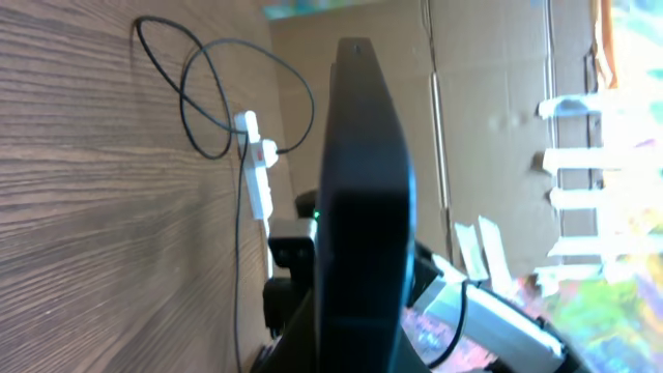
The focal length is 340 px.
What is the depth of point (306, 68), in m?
0.957
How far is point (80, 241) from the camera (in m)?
0.264
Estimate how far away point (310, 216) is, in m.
0.361
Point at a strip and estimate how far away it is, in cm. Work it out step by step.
Pixel: (255, 177)
Opposite edges: (251, 111), (270, 215)
Span in the image = sqrt((270 - 251)**2 + (215 - 111)**2) = 106 px
Physical span ~ 20.8 cm
Depth = focal length * physical span / span in the image = 340 * 20.8 / 106 = 66.7 cm
